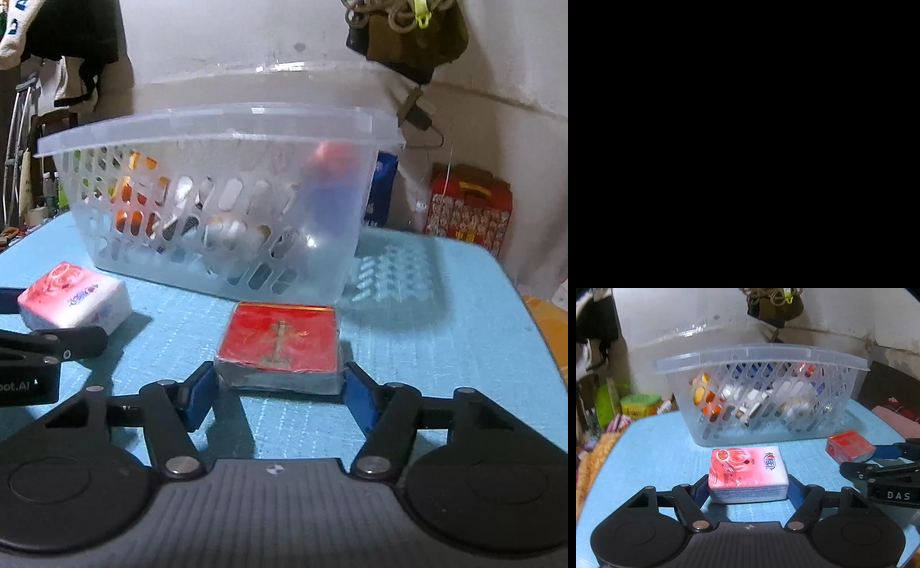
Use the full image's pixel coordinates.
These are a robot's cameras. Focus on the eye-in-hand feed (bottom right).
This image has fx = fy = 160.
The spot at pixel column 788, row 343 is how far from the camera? 82.9 centimetres.
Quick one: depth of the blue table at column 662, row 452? 22.0 centimetres.
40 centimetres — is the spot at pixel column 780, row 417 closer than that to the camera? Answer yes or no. Yes.
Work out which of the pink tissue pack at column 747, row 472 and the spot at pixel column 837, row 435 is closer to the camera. The pink tissue pack at column 747, row 472.
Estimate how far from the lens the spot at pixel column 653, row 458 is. 21.0 centimetres.
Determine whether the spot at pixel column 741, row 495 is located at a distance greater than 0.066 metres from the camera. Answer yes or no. Yes.
